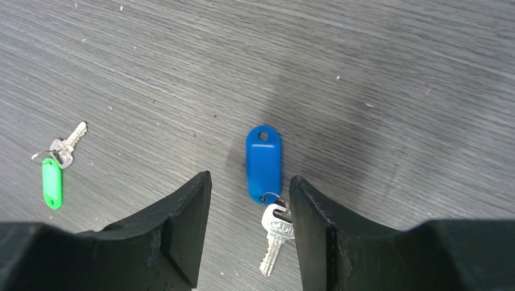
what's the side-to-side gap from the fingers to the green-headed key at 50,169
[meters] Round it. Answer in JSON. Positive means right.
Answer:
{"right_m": -0.18}
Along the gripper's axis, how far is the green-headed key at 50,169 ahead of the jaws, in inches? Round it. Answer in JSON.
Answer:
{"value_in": 2}
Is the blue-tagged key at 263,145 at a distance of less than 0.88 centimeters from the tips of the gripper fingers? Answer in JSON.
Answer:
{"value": false}
